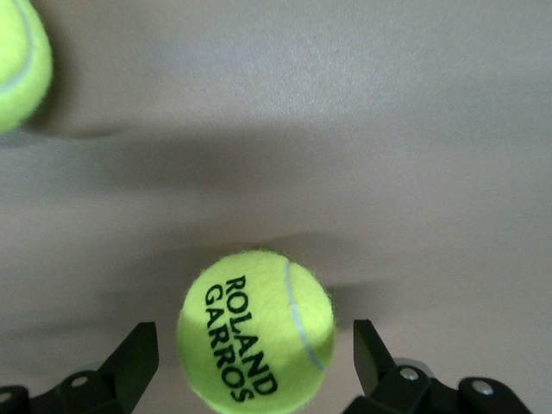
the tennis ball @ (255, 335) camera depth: 4.7 inches.
